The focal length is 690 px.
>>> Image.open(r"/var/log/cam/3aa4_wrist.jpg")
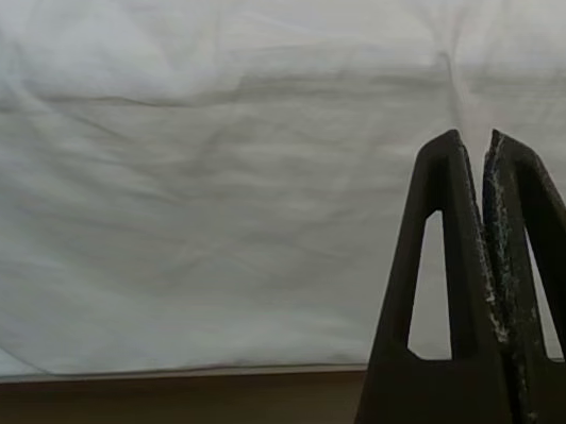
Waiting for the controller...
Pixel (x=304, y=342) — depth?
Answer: Approx. 48.0 cm
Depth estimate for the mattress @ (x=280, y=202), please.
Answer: Approx. 41.3 cm
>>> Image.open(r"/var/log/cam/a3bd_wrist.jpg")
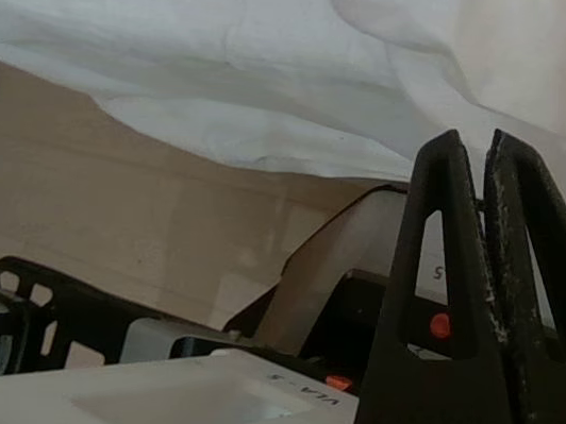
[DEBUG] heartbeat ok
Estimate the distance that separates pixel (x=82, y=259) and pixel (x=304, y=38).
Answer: Approx. 109.8 cm
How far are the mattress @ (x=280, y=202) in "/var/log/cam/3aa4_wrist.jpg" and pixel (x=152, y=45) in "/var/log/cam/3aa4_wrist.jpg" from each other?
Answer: Approx. 11.0 cm
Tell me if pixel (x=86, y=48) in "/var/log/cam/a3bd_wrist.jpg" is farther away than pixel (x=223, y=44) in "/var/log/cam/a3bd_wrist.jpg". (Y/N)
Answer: Y
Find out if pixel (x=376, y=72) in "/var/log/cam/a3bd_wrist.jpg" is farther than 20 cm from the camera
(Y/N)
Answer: Y
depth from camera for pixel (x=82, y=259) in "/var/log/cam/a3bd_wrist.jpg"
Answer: Approx. 143.9 cm
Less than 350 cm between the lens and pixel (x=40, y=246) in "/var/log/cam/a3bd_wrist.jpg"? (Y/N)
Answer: Y
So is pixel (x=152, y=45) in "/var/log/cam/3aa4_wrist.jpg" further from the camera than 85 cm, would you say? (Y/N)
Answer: N
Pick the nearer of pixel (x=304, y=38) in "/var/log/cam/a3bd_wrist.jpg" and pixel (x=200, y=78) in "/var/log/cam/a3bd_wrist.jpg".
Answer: Pixel (x=304, y=38) in "/var/log/cam/a3bd_wrist.jpg"
